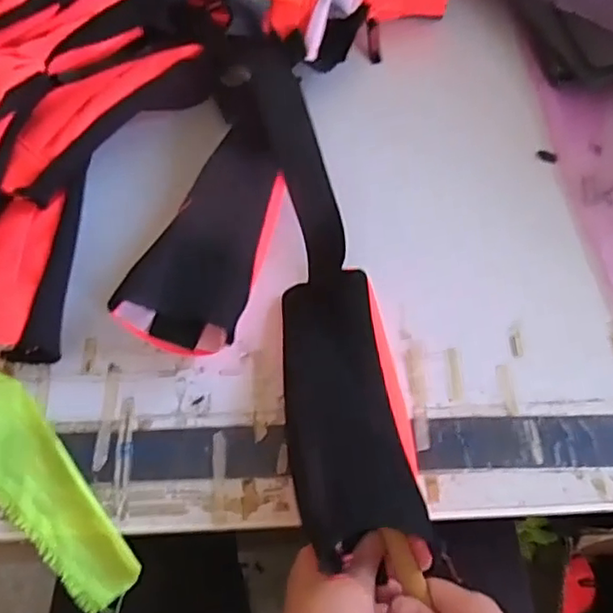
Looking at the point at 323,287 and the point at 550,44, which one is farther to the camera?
the point at 550,44

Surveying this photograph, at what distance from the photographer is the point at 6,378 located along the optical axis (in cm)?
46.4

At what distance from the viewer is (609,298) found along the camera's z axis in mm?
509

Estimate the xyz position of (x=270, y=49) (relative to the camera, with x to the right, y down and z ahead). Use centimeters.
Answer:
(-3.1, -22.2, 52.5)

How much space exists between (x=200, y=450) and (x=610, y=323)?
0.35 m

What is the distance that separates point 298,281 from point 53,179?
218 mm

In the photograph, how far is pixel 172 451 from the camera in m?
0.46

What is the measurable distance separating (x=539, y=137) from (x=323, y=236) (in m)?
0.24

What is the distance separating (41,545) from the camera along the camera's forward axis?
42.3 centimetres

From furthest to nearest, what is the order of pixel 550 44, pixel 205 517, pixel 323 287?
pixel 550 44
pixel 323 287
pixel 205 517

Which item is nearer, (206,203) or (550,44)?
(206,203)

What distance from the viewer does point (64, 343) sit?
1.603 ft

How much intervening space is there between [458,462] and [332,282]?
0.17 meters

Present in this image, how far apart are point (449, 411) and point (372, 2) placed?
41.4 cm

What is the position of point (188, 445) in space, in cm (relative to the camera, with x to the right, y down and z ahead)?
(-8.9, 10.5, 45.8)

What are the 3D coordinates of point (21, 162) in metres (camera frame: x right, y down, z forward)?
(-0.234, -0.119, 0.498)

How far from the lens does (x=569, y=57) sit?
1.898 feet

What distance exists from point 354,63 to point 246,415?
38.4cm

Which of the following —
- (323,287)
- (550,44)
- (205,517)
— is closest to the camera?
(205,517)

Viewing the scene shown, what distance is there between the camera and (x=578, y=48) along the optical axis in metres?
0.58

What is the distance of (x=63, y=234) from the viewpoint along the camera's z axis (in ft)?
1.60

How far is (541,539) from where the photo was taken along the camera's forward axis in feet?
2.44

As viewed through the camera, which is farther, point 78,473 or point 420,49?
point 420,49
